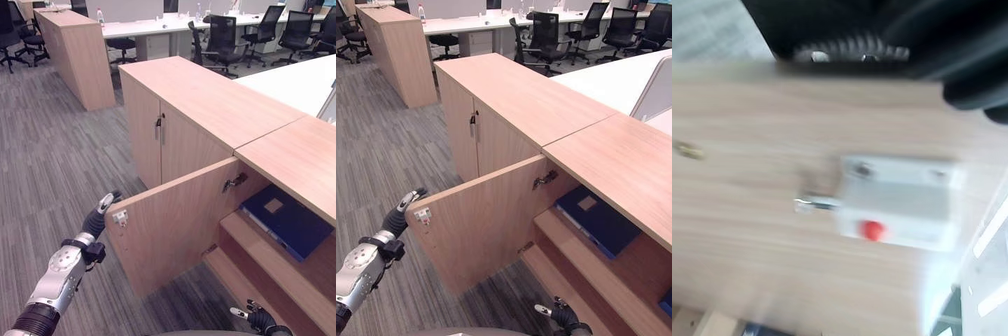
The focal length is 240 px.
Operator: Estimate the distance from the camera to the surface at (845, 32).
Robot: It's about 0.072 metres away.
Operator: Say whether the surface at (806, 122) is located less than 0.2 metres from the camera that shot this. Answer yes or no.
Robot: Yes
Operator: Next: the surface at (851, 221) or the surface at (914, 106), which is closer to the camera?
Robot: The surface at (914, 106), it seems.
